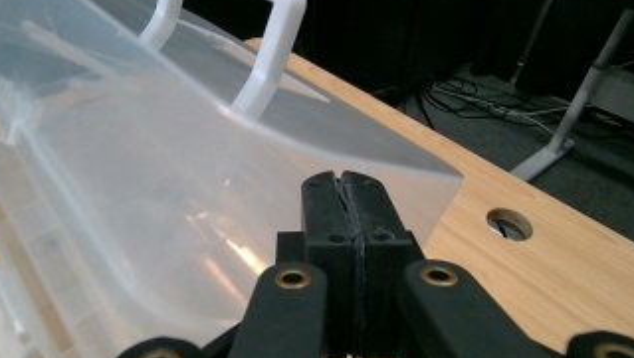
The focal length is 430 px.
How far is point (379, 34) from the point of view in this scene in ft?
5.51

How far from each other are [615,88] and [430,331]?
70.09 inches

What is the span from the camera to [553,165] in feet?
5.52

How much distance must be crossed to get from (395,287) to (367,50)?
176.9 cm

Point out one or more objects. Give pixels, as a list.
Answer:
- lid [141,137]
- handle [278,34]

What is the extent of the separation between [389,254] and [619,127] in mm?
2230

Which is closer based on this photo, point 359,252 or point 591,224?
point 359,252

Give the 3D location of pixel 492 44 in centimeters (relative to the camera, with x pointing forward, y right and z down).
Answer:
(210.7, 84.9, -65.4)

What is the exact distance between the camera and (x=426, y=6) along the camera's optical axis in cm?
160.3

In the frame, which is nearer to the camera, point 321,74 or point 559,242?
point 559,242

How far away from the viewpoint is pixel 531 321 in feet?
1.26

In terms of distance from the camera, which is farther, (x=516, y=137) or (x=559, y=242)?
(x=516, y=137)

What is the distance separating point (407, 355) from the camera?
0.08 m

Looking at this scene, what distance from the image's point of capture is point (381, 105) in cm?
64.9

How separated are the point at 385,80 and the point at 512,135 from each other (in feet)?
1.89

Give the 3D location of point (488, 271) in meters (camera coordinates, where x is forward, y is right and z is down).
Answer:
(0.422, 0.166, 0.090)

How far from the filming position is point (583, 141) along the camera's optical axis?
1.82 metres

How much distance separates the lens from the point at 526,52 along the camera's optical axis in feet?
6.64
